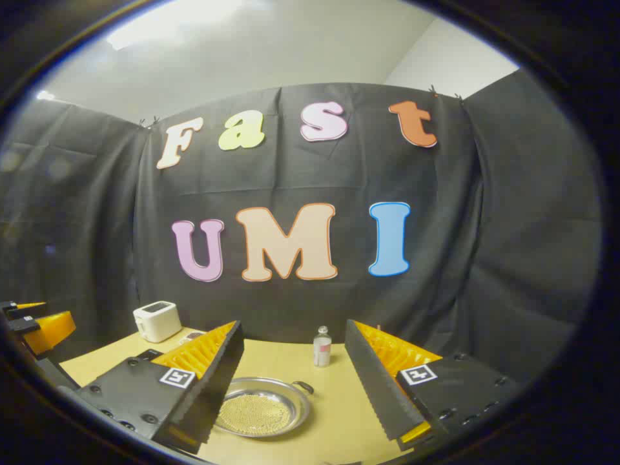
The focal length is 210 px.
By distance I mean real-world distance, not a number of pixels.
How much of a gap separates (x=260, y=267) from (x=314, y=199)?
1.156ft

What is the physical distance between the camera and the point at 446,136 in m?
0.71

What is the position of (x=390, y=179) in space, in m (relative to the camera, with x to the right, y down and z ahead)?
(0.312, -0.229, 0.731)

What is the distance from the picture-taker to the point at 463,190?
27.76 inches

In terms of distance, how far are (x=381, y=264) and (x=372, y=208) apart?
240 millimetres

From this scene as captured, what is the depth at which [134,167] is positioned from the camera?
2.696 ft

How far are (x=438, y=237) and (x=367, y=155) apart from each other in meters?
0.47

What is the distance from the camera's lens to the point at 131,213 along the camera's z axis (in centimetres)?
82.9

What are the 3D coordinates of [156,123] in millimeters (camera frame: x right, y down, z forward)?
(-922, -786, 829)

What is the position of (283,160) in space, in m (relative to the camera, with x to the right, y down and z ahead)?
(-0.100, -0.317, 0.753)

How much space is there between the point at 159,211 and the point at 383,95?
4.116 ft

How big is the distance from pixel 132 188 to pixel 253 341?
3.746 feet

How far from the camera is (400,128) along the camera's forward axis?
2.371ft

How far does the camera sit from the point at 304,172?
74.8 cm

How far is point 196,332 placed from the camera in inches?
29.79

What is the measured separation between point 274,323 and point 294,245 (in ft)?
1.27

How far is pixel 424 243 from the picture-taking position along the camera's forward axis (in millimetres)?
730

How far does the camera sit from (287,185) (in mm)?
753
